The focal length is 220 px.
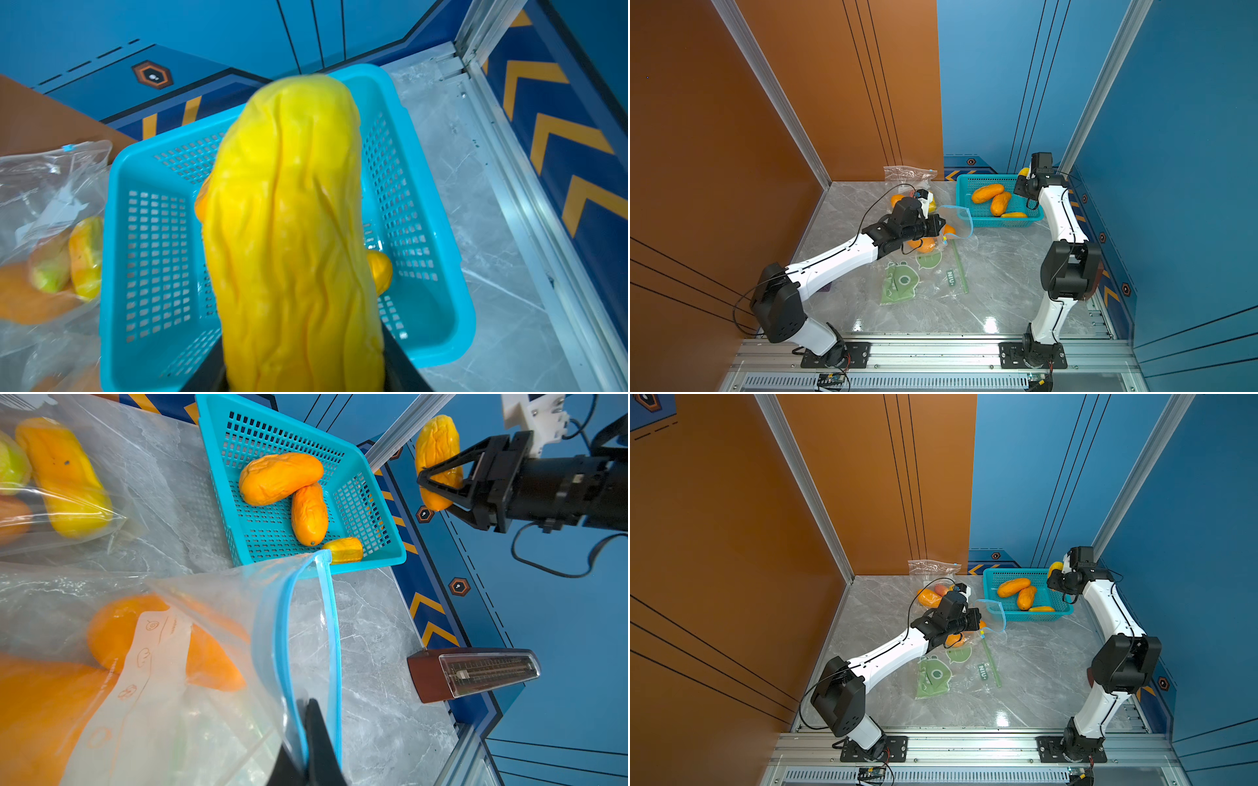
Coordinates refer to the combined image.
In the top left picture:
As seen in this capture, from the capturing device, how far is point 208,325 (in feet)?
1.010

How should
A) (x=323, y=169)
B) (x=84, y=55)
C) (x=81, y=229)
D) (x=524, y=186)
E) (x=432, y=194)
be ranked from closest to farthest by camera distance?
(x=323, y=169), (x=432, y=194), (x=84, y=55), (x=524, y=186), (x=81, y=229)

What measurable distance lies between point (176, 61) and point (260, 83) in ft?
0.379

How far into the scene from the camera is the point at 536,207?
0.301 meters

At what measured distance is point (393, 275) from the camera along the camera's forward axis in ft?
0.885

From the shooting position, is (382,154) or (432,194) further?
(382,154)

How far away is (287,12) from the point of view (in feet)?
0.866

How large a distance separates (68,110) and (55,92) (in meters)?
0.032

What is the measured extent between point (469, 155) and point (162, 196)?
42.5 cm

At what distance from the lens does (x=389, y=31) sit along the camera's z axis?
1.048 feet

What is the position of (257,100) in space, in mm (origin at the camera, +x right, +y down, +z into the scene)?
(-15, -25, 65)

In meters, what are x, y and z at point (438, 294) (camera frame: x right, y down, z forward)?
(0.115, 0.084, 0.192)

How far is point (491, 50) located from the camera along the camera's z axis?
13.09 inches

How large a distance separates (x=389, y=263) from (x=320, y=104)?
0.225m

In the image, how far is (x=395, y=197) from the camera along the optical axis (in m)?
0.242

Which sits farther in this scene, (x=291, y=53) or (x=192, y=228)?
(x=192, y=228)

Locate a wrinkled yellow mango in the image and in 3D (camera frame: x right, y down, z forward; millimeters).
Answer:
(292,221), at (-4, 7, 54)

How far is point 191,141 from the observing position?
274 mm
